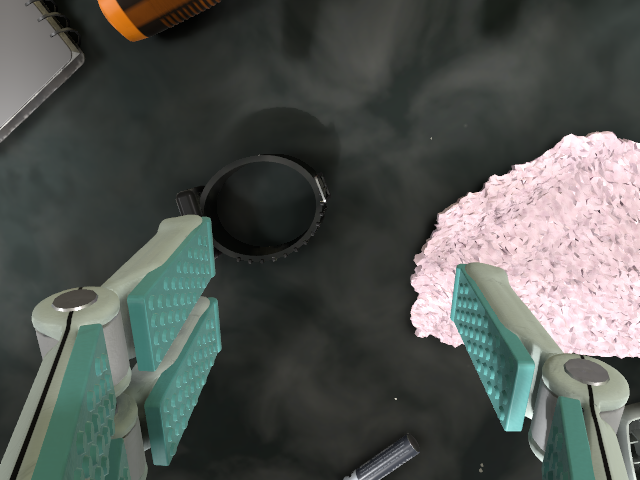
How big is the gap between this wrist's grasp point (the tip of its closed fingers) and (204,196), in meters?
0.108

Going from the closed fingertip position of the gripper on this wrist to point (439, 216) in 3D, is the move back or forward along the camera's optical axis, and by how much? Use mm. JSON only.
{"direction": "forward", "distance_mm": 86}

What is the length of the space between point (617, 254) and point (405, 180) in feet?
0.327

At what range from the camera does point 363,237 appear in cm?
23.1

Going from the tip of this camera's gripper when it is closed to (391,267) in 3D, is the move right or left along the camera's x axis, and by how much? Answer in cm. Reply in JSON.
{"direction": "right", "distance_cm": 3.1}

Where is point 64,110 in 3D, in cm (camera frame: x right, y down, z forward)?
(-12.3, -6.2, 23.4)

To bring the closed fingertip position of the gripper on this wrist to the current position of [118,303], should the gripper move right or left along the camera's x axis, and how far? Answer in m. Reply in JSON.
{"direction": "left", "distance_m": 0.042}

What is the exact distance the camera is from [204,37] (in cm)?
22.0

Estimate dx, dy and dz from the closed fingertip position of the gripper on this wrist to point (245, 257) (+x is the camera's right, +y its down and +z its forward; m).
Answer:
(-0.037, -0.012, 0.088)

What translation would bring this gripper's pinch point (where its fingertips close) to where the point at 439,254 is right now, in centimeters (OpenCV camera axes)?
(5.2, -1.3, 9.3)

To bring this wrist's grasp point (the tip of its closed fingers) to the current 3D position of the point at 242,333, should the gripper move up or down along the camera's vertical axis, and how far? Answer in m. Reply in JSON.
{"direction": "down", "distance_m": 0.028}

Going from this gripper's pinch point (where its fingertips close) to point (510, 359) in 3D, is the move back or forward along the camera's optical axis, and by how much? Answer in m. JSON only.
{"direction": "back", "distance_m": 0.031}

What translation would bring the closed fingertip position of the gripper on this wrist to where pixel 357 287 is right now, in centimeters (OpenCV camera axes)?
(1.5, 0.3, 10.5)

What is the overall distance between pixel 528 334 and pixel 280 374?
6.60 inches

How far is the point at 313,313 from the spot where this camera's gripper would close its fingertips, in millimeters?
112

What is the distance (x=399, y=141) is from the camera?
0.220 m

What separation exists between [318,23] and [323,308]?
132 millimetres

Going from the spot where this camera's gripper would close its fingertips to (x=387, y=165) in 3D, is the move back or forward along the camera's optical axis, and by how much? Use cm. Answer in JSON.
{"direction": "forward", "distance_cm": 9.2}

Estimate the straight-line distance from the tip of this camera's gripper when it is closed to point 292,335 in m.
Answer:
0.119

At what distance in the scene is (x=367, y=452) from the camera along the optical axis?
0.255 metres
